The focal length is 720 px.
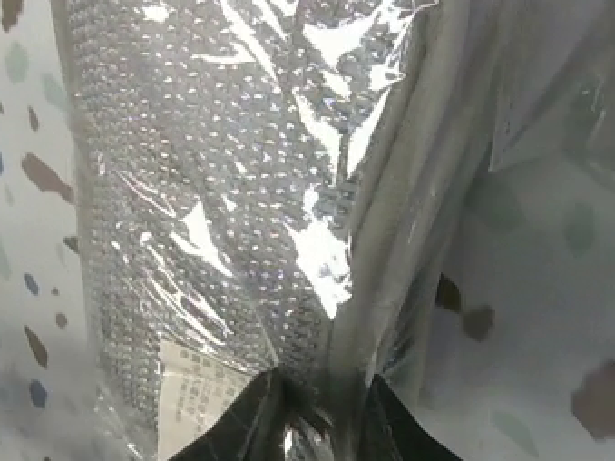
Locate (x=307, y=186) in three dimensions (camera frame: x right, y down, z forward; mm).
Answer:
(0, -7, 122)

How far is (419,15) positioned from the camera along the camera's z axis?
0.11 metres

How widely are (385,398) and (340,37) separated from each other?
0.06 meters

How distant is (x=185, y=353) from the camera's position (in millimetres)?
149

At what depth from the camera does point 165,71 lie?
0.434 feet

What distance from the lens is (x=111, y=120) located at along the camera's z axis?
14.4 centimetres

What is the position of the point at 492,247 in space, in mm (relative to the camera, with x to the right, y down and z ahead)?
(43, 4, 165)

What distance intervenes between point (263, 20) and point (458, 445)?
0.400 feet

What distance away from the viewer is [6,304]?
30.9 centimetres

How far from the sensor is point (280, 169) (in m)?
0.12

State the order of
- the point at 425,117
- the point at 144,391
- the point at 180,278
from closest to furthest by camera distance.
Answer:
the point at 425,117
the point at 180,278
the point at 144,391

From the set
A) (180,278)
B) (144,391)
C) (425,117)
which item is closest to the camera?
(425,117)

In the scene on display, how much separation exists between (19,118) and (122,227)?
0.14 m

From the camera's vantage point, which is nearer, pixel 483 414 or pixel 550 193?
pixel 550 193

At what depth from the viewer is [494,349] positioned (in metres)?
0.17

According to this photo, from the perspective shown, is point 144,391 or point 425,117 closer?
point 425,117

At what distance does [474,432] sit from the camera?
0.594ft

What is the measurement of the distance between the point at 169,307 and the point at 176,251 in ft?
0.04

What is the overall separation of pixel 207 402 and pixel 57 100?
141 millimetres

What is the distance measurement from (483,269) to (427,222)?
5.1cm

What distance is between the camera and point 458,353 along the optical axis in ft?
0.58

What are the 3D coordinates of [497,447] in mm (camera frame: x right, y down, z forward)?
(49, 56, 178)

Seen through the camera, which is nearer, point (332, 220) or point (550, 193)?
point (332, 220)
